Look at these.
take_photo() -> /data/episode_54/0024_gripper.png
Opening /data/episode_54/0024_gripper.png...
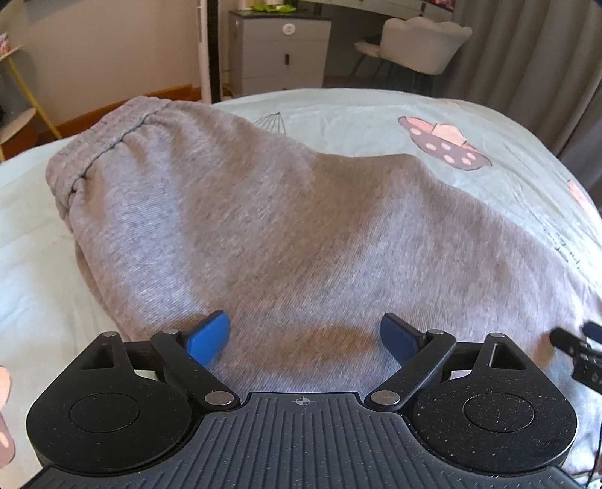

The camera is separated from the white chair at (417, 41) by 87.4 cm.
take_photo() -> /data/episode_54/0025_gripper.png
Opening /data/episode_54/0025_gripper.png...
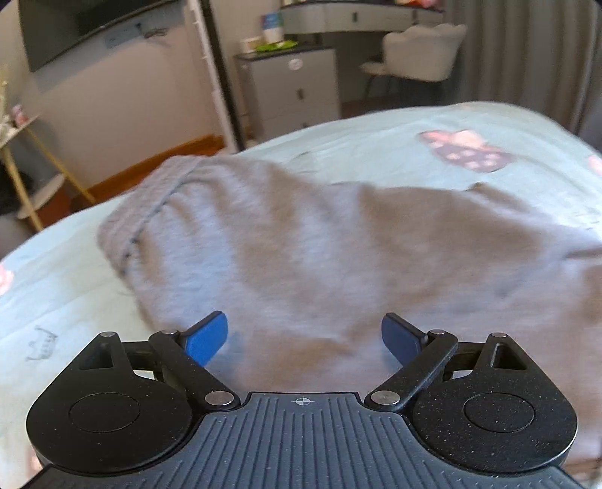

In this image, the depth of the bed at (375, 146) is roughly 35.9 cm.
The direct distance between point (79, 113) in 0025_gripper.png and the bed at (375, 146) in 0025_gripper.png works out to 161.7 cm.
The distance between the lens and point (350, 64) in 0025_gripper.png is 116.1 cm.
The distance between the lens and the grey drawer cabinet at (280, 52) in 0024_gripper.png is 98.0 cm.
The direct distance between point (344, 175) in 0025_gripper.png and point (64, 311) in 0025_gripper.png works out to 36.9 cm.
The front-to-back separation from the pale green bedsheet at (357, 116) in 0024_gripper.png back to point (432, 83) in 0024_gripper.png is 86.5 cm.
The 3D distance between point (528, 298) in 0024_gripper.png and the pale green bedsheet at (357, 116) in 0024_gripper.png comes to 29.8 cm.
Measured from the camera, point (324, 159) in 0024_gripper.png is 23.2 cm away.
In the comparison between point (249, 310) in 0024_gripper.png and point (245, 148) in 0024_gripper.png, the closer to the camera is point (249, 310) in 0024_gripper.png.
